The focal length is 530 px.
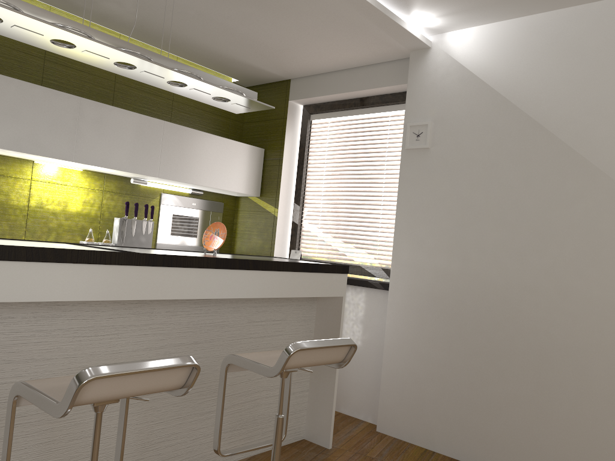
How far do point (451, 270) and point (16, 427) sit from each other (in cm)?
252

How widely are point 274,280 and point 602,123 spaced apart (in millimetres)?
1991

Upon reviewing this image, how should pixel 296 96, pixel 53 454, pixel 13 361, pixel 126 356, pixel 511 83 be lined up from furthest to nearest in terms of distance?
pixel 296 96 > pixel 511 83 > pixel 126 356 > pixel 53 454 > pixel 13 361

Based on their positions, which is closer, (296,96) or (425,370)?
(425,370)

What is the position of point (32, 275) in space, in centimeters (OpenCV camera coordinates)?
(-98, 16, 189)

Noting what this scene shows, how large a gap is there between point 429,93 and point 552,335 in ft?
5.71

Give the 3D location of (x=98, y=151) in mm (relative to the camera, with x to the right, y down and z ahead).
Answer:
(-1414, -533, 3598)

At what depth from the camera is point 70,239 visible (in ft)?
12.6

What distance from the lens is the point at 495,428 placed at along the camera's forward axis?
316 cm

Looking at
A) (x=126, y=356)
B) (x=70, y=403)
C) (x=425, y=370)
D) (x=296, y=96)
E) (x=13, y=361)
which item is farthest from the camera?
(x=296, y=96)

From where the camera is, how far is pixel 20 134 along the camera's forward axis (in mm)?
3221

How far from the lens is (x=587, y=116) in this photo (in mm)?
2980

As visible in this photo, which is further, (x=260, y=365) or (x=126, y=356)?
(x=126, y=356)

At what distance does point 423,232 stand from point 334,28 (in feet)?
4.82

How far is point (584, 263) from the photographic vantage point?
293cm

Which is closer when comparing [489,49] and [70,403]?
[70,403]

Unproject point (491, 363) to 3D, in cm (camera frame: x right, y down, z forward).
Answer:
(111, 80, 321)

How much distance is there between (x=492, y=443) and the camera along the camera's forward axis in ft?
10.4

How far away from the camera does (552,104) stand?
3.11 m

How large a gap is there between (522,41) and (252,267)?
215cm

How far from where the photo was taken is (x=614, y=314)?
2812 mm

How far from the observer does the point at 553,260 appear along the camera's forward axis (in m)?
3.03

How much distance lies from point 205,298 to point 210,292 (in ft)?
0.13
